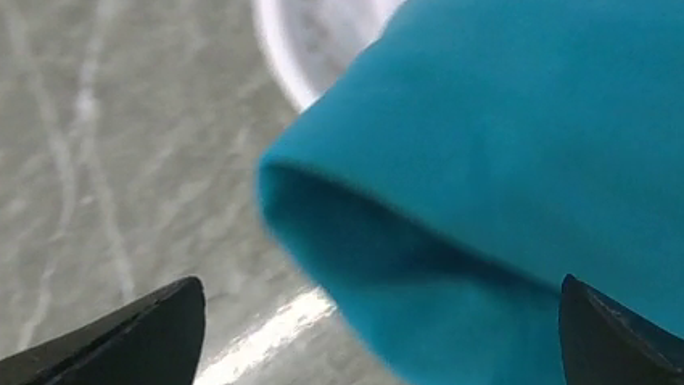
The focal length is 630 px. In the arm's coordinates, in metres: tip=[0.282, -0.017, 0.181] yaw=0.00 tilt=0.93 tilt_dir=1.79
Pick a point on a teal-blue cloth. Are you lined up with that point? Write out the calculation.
Teal-blue cloth: pixel (642, 97)
Where the gripper would land, going straight down: (425, 284)
Offset right in the picture ≈ 0.063 m
Offset up in the picture ≈ 0.052 m
Picture right, in the arm's axes = (cos(yaw), sin(yaw)) = (cos(0.00), sin(0.00)) = (1.000, 0.000)
Picture up, in the arm's axes = (-sin(yaw), cos(yaw)) = (0.000, 1.000)
Move = offset right × picture right + offset up × picture up = 0.063 × (1.000, 0.000) + 0.052 × (0.000, 1.000) = (0.063, 0.052) m
Goal = tip + move = (0.282, -0.017) + (0.063, 0.052) = (0.345, 0.035) m
Length of the move = √(0.063² + 0.052²) = 0.082 m
Lined up (within 0.02 m)? 0.082 ≥ 0.02, so no
